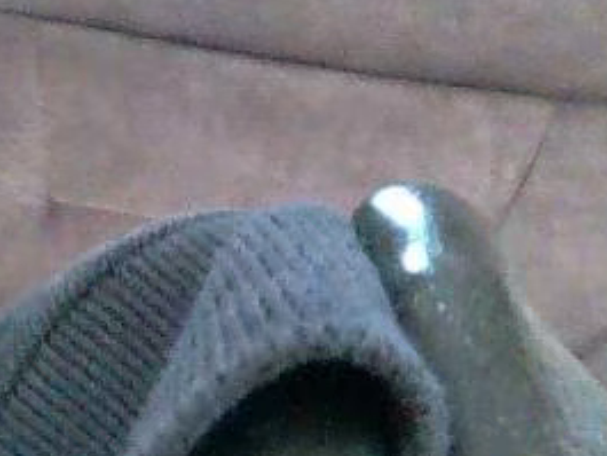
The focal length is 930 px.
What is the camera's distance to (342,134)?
0.867m

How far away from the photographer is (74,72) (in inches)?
33.53

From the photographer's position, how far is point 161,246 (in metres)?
0.078

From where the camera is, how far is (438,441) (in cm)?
6.2

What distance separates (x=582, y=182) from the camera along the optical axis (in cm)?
89.9

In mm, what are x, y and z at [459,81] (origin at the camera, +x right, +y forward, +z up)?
(144, 901, 138)

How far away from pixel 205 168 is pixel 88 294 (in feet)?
2.535

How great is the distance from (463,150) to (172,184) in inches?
10.67

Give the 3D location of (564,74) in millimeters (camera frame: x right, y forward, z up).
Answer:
(241, 905, 143)

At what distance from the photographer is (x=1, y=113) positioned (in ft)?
2.766

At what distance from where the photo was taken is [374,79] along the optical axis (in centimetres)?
89.0

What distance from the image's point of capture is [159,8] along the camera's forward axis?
0.859 m

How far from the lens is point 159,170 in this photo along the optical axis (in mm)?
842

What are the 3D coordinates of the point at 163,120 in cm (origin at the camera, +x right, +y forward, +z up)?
(-12.9, 84.9, 9.9)
